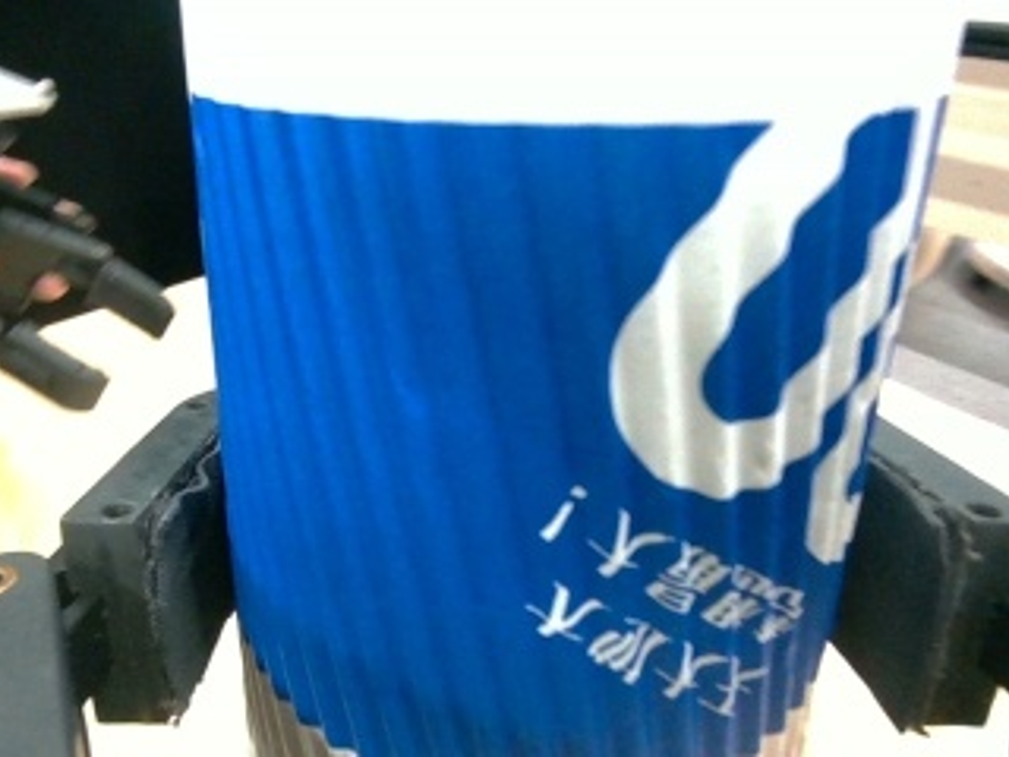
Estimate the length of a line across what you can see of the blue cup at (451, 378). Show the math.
Physical span ~ 5.5 cm
Endpoints: (219, 378), (881, 378)
Apparent span = 881 - 219 = 662 px
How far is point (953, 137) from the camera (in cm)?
123.5
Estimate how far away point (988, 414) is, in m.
1.360
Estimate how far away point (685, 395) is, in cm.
4.7
